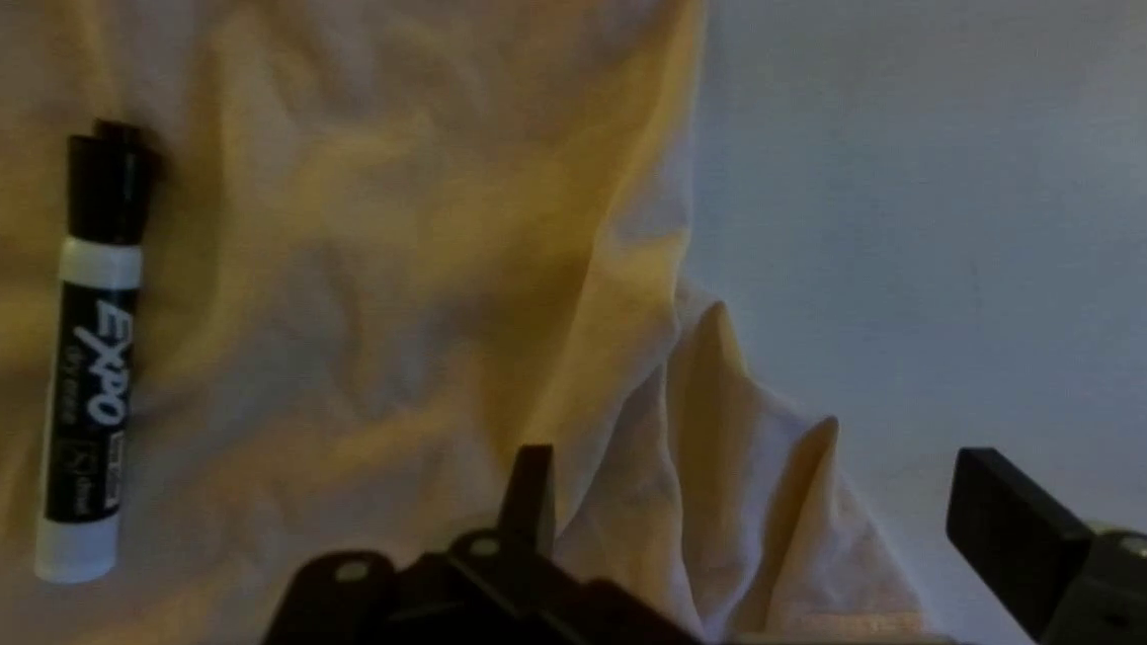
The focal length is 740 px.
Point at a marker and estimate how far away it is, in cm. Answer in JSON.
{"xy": [109, 158], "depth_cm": 17.7}
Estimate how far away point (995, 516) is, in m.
0.143
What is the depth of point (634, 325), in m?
0.193
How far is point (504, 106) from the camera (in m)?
0.186
